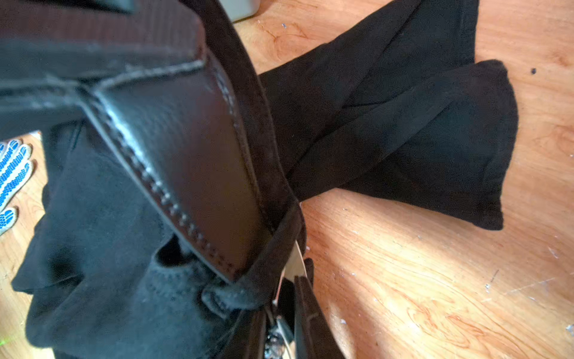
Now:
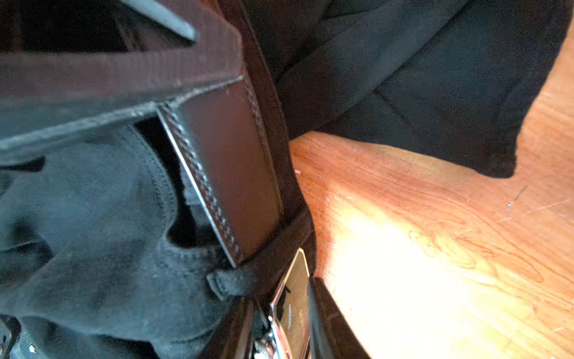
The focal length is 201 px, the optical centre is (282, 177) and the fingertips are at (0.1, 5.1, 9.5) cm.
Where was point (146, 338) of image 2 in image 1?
out of view
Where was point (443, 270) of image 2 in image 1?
[441, 348]
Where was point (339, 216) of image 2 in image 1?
[345, 291]
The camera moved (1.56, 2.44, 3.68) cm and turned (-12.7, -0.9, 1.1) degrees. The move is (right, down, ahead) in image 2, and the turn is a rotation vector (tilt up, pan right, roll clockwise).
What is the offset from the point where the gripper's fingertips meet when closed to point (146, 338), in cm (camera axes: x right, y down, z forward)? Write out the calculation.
Same point in image 1: out of view, so can't triangulate
Estimated depth ≈ 9.0 cm
Right of the camera ≈ -6.1 cm
Down from the camera ≈ 6.7 cm
Offset = (right, down, depth) − fingertips = (-6.1, 6.7, 9.0) − (0.1, 5.1, 9.5) = (-6.2, 1.6, -0.5) cm
Would the fingertips close on that exact spot? no
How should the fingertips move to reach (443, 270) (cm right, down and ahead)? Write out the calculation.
Same point in image 1: (441, 348)
Lens distortion: small, but non-square pixels can throw off triangulation
Estimated depth ≈ 14.8 cm
Right of the camera ≈ 11.9 cm
Down from the camera ≈ 6.4 cm
Offset = (right, down, depth) − fingertips = (11.9, 6.4, 14.8) − (0.1, 5.1, 9.5) = (11.8, 1.3, 5.3) cm
Would the fingertips close on that exact spot? no
